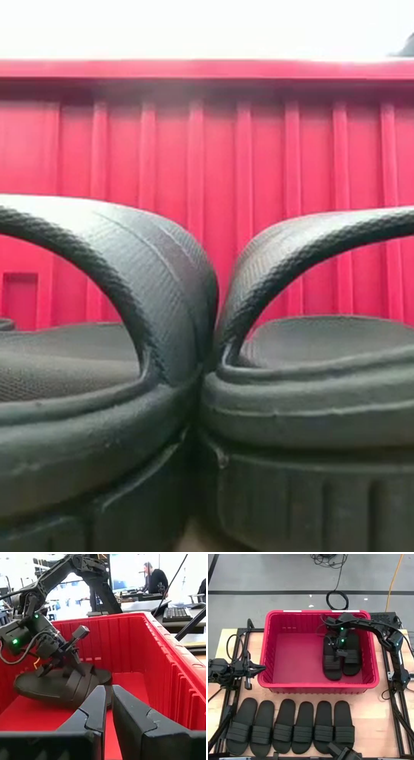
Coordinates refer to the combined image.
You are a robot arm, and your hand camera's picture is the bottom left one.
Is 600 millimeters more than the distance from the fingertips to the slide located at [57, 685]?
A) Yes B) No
A
